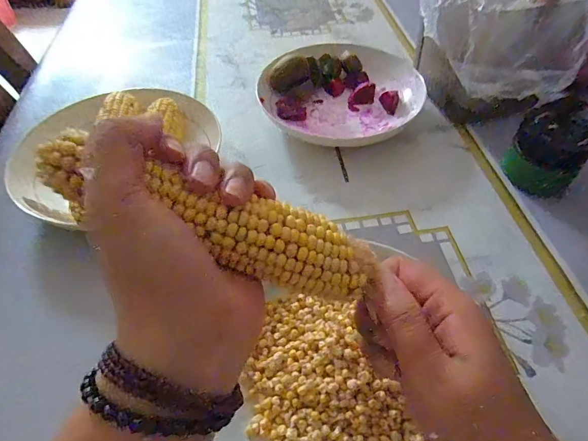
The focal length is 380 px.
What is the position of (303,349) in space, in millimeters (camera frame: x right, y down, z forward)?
(7, 94, 277)

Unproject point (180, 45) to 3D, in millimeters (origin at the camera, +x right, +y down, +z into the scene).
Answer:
(-182, -283, 629)

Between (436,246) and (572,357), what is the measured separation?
0.14 metres

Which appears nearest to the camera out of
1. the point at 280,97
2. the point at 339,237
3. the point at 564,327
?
the point at 339,237

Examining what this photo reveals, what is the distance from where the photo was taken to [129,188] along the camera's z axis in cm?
15.8

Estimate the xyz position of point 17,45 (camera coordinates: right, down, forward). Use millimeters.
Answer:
(-426, -270, 616)

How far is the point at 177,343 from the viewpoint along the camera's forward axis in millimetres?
160

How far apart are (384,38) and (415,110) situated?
0.23 metres

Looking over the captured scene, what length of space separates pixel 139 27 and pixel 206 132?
36.8 centimetres

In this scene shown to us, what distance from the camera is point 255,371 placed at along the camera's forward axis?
27.8 centimetres

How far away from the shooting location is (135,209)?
6.18 inches

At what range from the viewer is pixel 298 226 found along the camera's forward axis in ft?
0.63

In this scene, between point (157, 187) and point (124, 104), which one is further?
point (124, 104)

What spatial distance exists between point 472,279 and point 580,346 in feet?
0.31

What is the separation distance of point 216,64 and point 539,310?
20.82 inches

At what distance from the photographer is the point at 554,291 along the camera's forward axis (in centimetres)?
32.6

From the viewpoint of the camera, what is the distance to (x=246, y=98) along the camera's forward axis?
1.728 ft

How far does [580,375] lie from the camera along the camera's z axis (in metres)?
0.28

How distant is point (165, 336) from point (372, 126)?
1.237 ft

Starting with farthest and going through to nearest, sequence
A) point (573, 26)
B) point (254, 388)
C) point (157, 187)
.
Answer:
point (573, 26) > point (254, 388) > point (157, 187)

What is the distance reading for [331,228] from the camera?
0.654 feet

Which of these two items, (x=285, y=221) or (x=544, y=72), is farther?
(x=544, y=72)

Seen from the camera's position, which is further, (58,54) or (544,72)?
(58,54)
